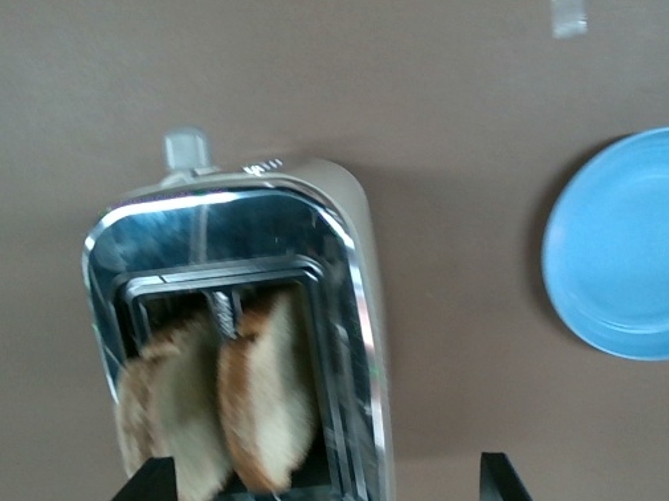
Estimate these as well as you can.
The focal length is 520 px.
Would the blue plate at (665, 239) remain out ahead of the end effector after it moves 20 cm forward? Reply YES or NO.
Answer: YES
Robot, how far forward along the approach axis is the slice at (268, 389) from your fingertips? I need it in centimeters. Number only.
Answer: 10.0
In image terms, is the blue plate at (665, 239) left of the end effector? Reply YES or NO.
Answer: NO
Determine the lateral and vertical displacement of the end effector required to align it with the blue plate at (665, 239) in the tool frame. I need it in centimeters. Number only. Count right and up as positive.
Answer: [26.7, 6.6]
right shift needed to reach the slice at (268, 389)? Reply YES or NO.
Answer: NO
